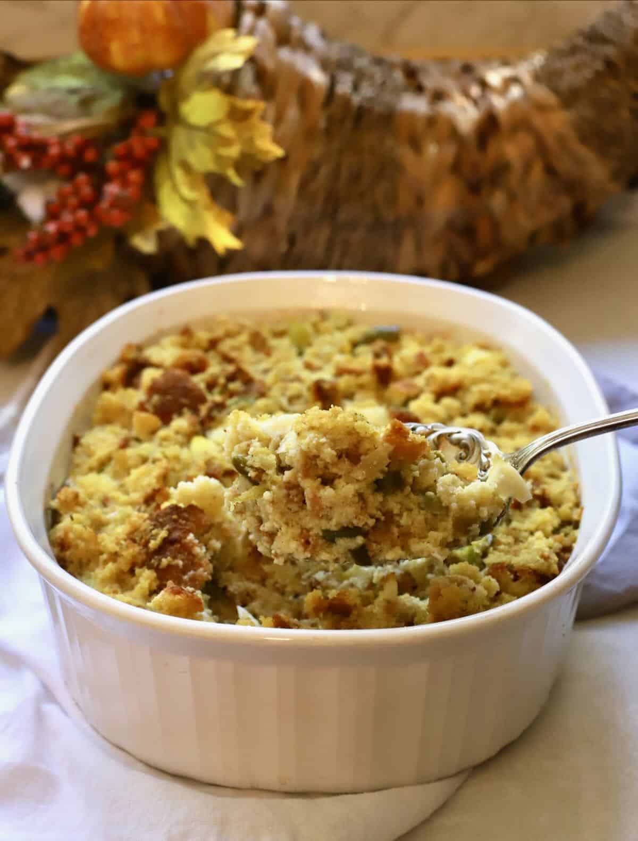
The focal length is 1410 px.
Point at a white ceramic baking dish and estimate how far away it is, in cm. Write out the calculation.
Location: (309, 672)
Endpoints: (52, 622), (607, 538)
Apparent span = sqrt((607 - 52)^2 + (622 - 538)^2) = 561 px
True span ≈ 20.8 cm
Distance from the camera = focal length * true span / apparent span = 1410 * 20.8 / 561 = 52.3 cm
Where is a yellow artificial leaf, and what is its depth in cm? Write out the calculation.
Location: (208, 140)
Endpoints: (192, 243), (223, 30)
Apparent span = sqrt((223 - 192)^2 + (243 - 30)^2) = 215 px
True span ≈ 11.3 cm
Distance from the camera = focal length * true span / apparent span = 1410 * 11.3 / 215 = 74.1 cm
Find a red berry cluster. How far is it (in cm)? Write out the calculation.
Location: (96, 197)
Endpoints: (32, 260), (156, 116)
Apparent span = sqrt((156 - 32)^2 + (260 - 116)^2) = 190 px
True span ≈ 10.0 cm
Distance from the camera = focal length * true span / apparent span = 1410 * 10.0 / 190 = 74.2 cm
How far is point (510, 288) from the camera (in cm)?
87.0
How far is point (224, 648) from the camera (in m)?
0.491
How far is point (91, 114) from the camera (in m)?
0.753
